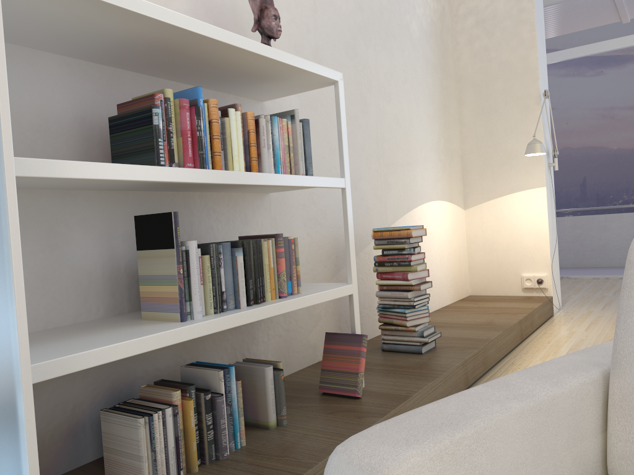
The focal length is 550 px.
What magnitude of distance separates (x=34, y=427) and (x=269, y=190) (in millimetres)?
1635

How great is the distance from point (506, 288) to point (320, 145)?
8.55 ft

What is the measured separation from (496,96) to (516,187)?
0.82 meters

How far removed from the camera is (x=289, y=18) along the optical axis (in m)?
2.88

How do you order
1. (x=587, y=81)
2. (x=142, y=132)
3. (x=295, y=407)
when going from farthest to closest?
(x=587, y=81) → (x=295, y=407) → (x=142, y=132)

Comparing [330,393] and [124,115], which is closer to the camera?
[124,115]

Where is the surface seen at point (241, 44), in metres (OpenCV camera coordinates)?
(-0.26, -0.65, 1.86)

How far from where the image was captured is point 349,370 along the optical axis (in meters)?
2.33

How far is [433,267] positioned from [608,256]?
4597mm

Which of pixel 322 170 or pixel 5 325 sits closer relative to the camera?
pixel 5 325

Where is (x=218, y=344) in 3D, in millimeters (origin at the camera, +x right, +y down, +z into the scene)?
(-420, 457, 2347)

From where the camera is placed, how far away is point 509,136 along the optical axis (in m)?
4.75

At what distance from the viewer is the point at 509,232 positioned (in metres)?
4.80

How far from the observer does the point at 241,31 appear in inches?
101

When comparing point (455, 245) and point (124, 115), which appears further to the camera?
point (455, 245)

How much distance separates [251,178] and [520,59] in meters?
3.66

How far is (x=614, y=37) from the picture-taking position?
1185 centimetres

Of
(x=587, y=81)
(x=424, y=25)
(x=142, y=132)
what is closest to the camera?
(x=142, y=132)

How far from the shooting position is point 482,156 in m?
4.89

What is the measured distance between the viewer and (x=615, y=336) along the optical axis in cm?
104

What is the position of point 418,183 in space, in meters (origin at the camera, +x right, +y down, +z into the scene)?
(0.78, -0.41, 4.18)

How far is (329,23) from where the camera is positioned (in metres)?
3.22

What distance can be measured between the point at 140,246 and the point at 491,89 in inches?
155
